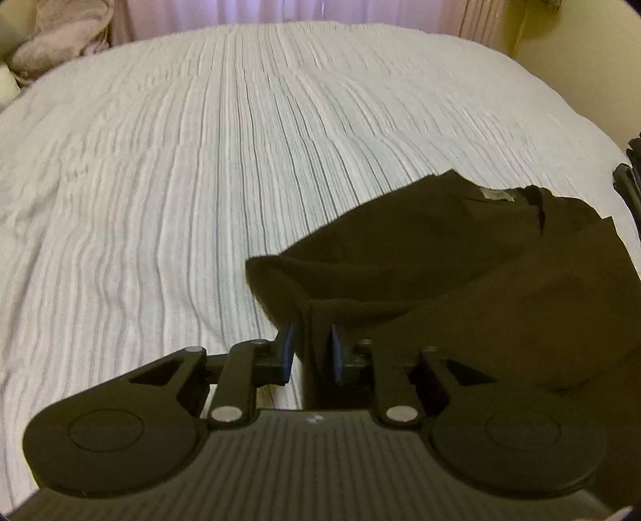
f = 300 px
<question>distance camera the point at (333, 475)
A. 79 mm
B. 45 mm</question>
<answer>B</answer>
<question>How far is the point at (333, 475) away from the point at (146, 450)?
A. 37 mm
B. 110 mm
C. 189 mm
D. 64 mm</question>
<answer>A</answer>
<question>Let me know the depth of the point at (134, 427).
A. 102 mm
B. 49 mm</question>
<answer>B</answer>
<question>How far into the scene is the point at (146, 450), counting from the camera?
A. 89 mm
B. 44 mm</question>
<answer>B</answer>
